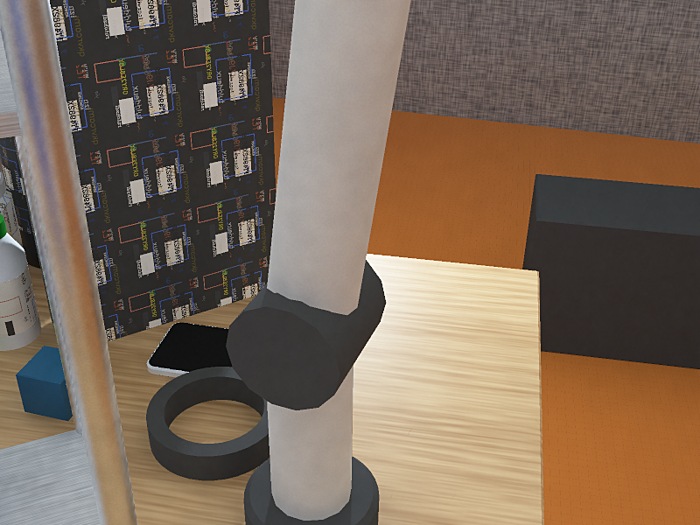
Prompt: Of the surface at (259,260) and the block at (45,385), which has the smaller depth?
Response: The block at (45,385)

Prompt: Camera-to-surface at (133,268) range (cm)?
Response: About 74.0 cm

Prompt: What is the distance between the camera and the surface at (387,226) (cm)?
Response: About 233.6 cm

Prompt: In the actual world, the surface at (602,276) is how far from the block at (45,385) (cm)?
Response: About 131.9 cm

Prompt: How much distance separates the camera from the surface at (516,5) (cm)?
Response: About 276.4 cm

Prompt: which one is more distant the surface at (217,357) or the surface at (602,276)
Response: The surface at (602,276)

